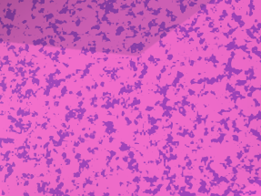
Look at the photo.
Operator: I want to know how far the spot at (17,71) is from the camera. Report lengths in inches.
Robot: 6.3
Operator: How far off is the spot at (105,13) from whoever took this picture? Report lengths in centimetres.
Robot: 16.2
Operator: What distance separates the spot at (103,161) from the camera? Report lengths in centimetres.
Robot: 15.2
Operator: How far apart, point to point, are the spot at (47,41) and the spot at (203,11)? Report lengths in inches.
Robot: 2.1
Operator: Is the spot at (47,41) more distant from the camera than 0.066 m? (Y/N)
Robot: Y
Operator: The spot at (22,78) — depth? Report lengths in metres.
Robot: 0.159
